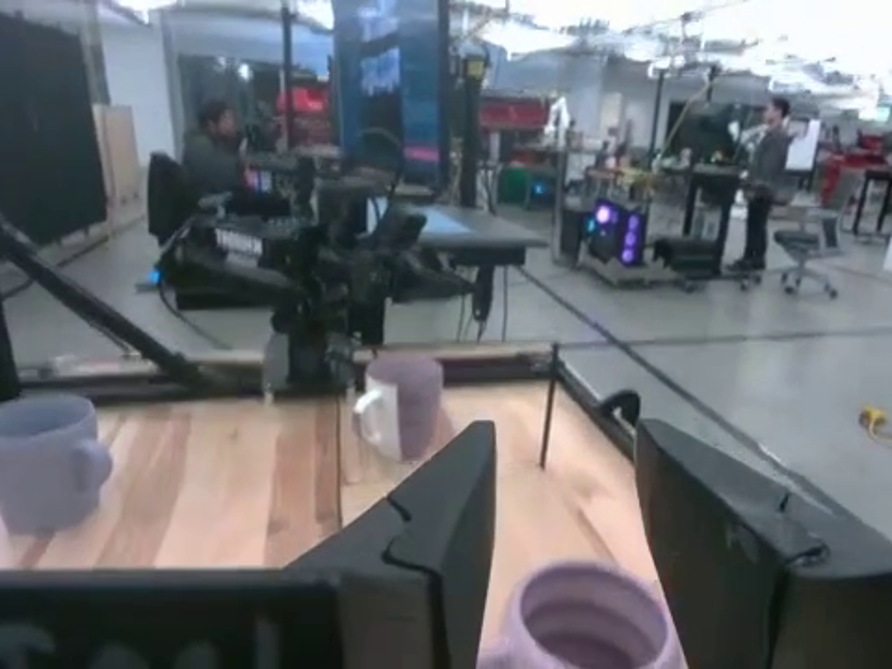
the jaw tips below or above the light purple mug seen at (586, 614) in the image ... Above.
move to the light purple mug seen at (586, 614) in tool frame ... Right by 3.1 centimeters, down by 19.6 centimeters, forward by 15.4 centimeters.
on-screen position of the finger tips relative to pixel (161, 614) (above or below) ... Above.
